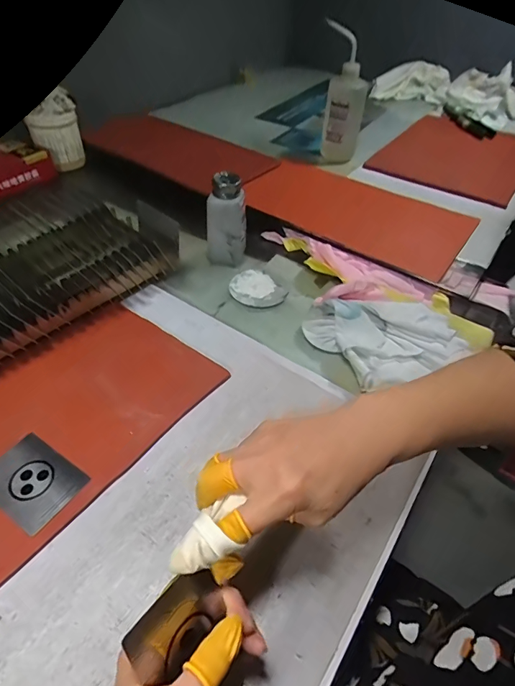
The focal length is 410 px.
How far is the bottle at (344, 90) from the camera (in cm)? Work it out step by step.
Edge pixels: (348, 28), (343, 163)
Actual span ≈ 25.7 cm
Apparent span = √((348 - 343)² + (163 - 28)²) = 135 px
Distance from the camera = focal length · actual span / apparent span = 410 · 25.7 / 135 = 78.1 cm
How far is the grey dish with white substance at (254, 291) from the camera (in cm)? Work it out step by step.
Edge pixels: (228, 291), (287, 291)
Actual span ≈ 8.4 cm
Apparent span = 287 - 228 = 59 px
Distance from the camera = focal length · actual span / apparent span = 410 · 8.4 / 59 = 58.4 cm
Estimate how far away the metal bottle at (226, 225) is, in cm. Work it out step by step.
Edge pixels: (226, 171), (226, 265)
Actual span ≈ 13.9 cm
Apparent span = 265 - 171 = 94 px
Distance from the camera = focal length · actual span / apparent span = 410 · 13.9 / 94 = 60.6 cm
